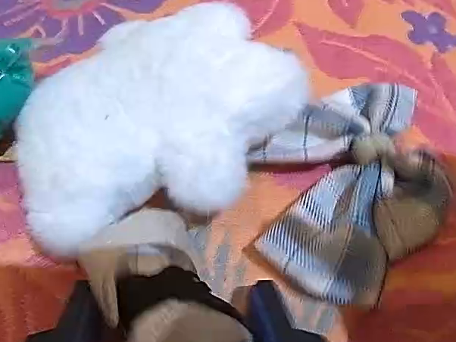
- From the camera, which is not to the left of the other, the white plush toy or the plaid bow?
A: the plaid bow
B: the white plush toy
- A
- From the camera's view, which side of the plaid bow faces away from the white plush toy, left or right, so a sideways reach there won't hit the white plush toy?
A: right
B: left
- A
